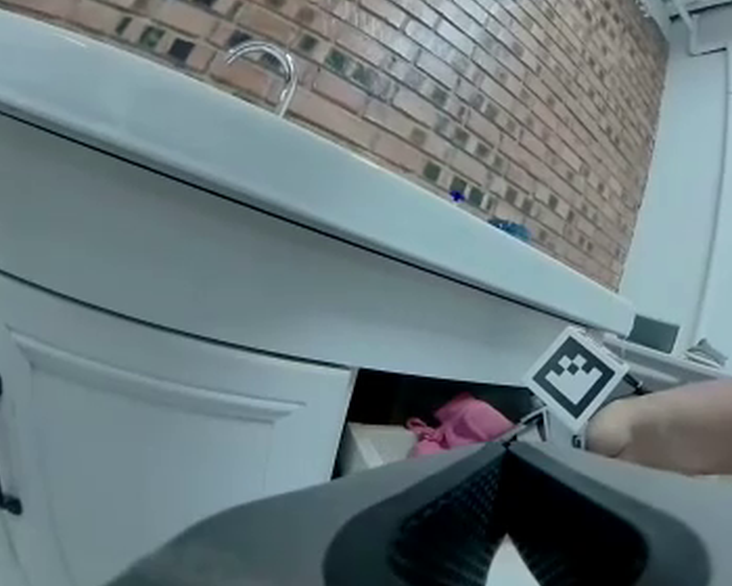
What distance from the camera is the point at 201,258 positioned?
0.22 meters

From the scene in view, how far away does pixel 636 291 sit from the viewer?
96.8 cm

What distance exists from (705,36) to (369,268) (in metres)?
2.17

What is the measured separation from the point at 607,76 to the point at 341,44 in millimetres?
1029

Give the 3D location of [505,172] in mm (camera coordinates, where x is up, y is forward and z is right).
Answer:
(346, 790, 372)

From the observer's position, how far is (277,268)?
233 millimetres

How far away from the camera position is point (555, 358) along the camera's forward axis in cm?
22.4

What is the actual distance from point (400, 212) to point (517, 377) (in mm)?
236

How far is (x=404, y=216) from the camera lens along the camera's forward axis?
213 mm

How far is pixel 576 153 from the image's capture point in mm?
847

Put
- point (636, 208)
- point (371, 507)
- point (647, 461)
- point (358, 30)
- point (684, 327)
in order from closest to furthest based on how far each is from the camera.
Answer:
point (371, 507) < point (647, 461) < point (358, 30) < point (684, 327) < point (636, 208)

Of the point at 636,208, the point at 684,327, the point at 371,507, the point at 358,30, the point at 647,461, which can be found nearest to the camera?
the point at 371,507

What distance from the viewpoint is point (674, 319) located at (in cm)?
79.8

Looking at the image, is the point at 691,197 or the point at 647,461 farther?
the point at 691,197

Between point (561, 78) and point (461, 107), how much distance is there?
44.8 centimetres

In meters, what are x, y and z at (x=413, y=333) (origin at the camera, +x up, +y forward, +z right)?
(-0.035, 0.272, 0.039)

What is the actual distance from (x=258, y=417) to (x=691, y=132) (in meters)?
1.77

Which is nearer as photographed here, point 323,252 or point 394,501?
point 394,501

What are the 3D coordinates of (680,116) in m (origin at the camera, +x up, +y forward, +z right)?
(0.868, 0.845, 1.384)

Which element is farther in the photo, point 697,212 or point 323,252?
point 697,212

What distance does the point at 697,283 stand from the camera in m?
0.73

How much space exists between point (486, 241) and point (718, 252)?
1.21m

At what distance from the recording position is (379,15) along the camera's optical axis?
2.025 ft
